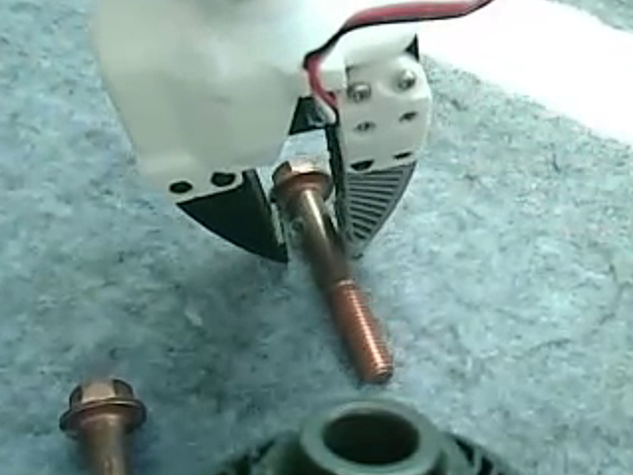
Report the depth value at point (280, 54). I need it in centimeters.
18.4 cm
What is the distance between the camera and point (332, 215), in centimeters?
27.3 cm
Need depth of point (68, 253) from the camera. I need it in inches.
10.7 in
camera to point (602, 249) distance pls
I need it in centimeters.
27.5 cm
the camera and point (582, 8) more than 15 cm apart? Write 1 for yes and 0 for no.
1
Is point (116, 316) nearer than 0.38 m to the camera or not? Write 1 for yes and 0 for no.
1
